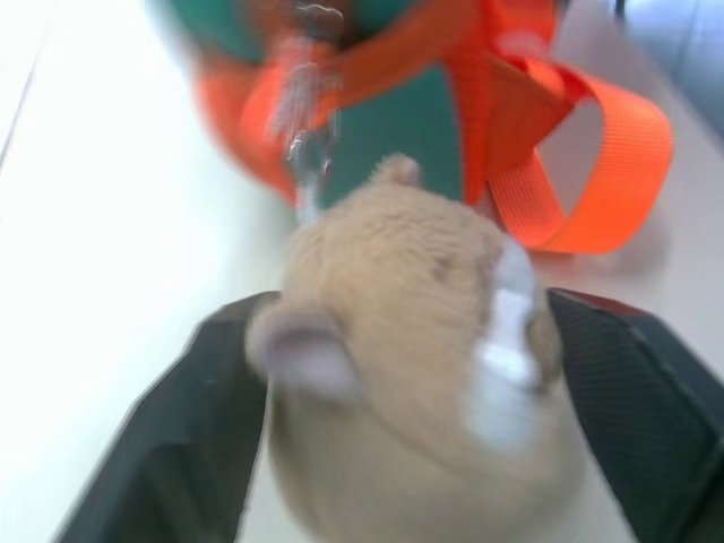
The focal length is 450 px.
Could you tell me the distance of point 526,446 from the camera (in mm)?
67

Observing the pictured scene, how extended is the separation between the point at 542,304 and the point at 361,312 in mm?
37

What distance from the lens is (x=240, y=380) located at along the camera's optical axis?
7.1 centimetres

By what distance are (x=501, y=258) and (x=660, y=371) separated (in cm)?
3.0

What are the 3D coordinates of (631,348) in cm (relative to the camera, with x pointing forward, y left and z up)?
(6.9, -4.2, -1.2)

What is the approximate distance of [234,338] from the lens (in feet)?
0.24

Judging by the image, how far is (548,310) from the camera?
0.09m

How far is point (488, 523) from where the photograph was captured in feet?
0.22

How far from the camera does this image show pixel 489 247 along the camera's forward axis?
81 mm

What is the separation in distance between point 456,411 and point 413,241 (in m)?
0.03

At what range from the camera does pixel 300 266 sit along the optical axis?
0.262ft

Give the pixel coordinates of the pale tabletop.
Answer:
[102, 226]

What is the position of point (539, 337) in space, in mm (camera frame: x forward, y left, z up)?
(81, -32, -12)

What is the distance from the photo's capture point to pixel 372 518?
0.227 ft

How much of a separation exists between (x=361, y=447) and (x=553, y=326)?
0.05 meters
